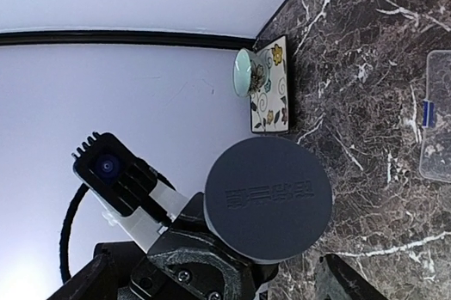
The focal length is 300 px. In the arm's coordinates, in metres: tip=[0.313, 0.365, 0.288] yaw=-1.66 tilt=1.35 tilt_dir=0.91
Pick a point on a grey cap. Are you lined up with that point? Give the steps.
Grey cap: at (268, 199)
Going straight down, the gripper lands at: (258, 267)
Error right in the image ≈ -0.006 m, ignoring height (the point only appears right of the landing spot because of the viewpoint)
Error up in the image ≈ 0.025 m
Image right, in the arm's axes = (cos(yaw), sin(yaw)) = (cos(-1.66), sin(-1.66)) = (-0.089, -0.996)
Image up, in the arm's axes = (-sin(yaw), cos(yaw)) = (0.996, -0.089)
Move = error right × image right + error up × image up = -0.006 × (-0.089, -0.996) + 0.025 × (0.996, -0.089) = (0.025, 0.004) m
New position = tip + move = (0.313, 0.365) + (0.025, 0.004) = (0.338, 0.369) m
Distance to move = √(0.025² + 0.004²) = 0.025 m
Lined up (within 0.02 m)? 0.025 ≥ 0.02, so no
